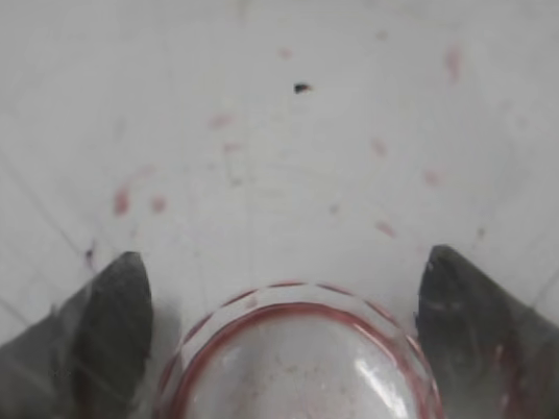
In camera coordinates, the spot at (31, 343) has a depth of 8.3 cm.
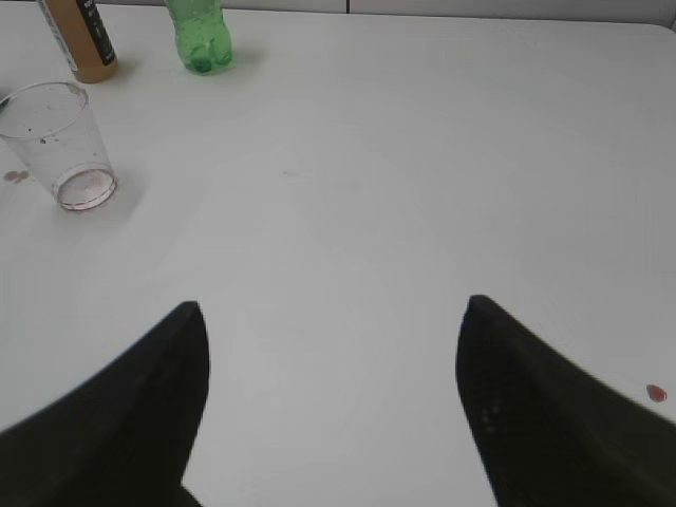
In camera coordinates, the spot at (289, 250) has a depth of 42.3 cm.
